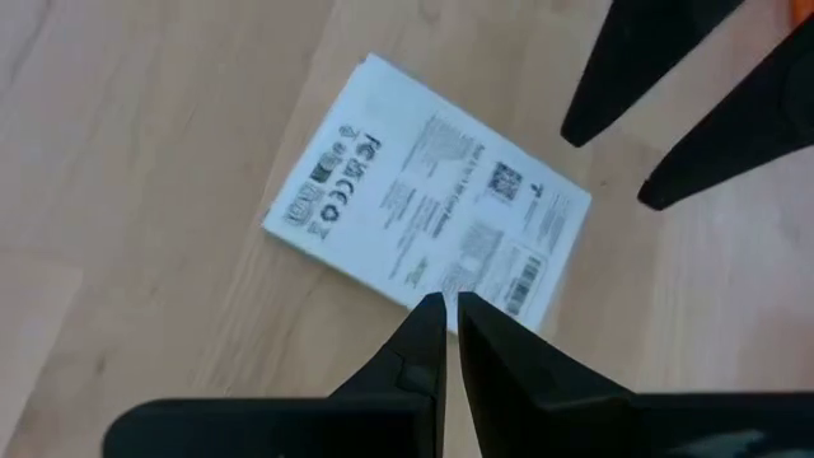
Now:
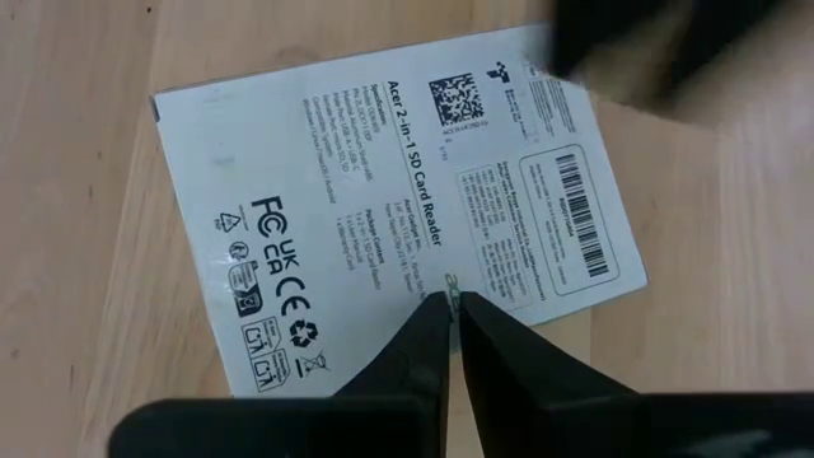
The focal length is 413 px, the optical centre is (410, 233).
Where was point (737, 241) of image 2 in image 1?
[643, 310]
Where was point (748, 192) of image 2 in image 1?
[654, 282]
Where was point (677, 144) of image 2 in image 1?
[615, 243]
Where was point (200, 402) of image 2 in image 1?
on the gripper
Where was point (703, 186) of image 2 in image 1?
[627, 272]
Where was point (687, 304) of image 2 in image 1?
[608, 344]
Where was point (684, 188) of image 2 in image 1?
[616, 272]
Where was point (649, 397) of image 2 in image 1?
on the gripper
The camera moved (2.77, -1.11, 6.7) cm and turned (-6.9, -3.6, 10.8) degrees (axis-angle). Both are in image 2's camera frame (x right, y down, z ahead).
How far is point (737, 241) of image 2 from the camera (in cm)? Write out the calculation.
Same point in image 1: (643, 310)
Lens distortion: small
Corrected for the turn = (643, 310) rotated by (6.9, 3.6, -10.8) degrees = (682, 213)
Parallax in x = 682 − 737 = -55 px
Pixels from centre = 682 − 410 = 272 px
Depth = (focal length × move right − pixels from centre × move ahead) ÷ parallax = (413 × 2.77 − 272 × 6.7) ÷ (-55) = (1144.01 − 1822.4) ÷ (-55) = -678.39 ÷ (-55) = 12.3 cm
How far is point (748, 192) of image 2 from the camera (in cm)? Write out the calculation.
Same point in image 1: (654, 282)
Lens distortion: small
Corrected for the turn = (654, 282) rotated by (6.9, 3.6, -10.8) degrees = (691, 182)
Parallax in x = 691 − 748 = -57 px
Pixels from centre = 691 − 410 = 281 px
Depth = (focal length × move right − pixels from centre × move ahead) ÷ parallax = (413 × 2.77 − 281 × 6.7) ÷ (-57) = (1144.01 − 1882.7) ÷ (-57) = -738.69 ÷ (-57) = 13.0 cm
